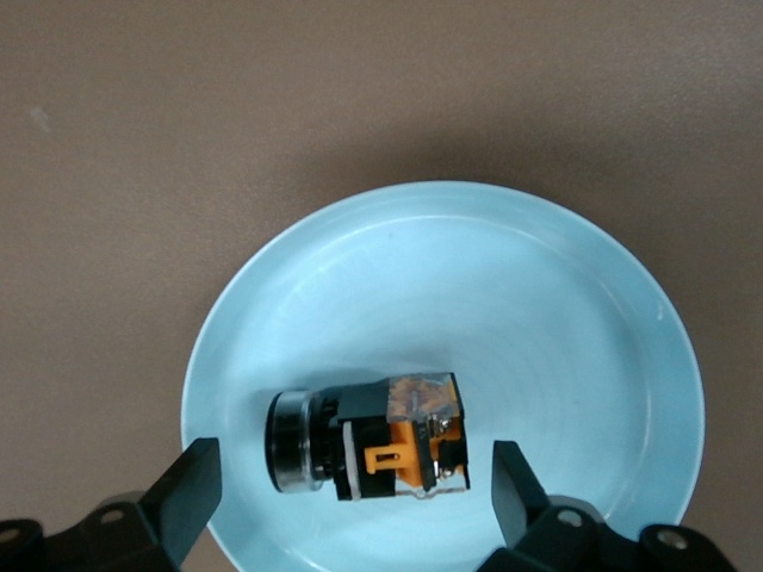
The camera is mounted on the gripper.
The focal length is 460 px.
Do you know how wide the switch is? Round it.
0.04 m
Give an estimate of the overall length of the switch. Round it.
0.07 m
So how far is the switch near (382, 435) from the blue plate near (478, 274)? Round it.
0.06 m
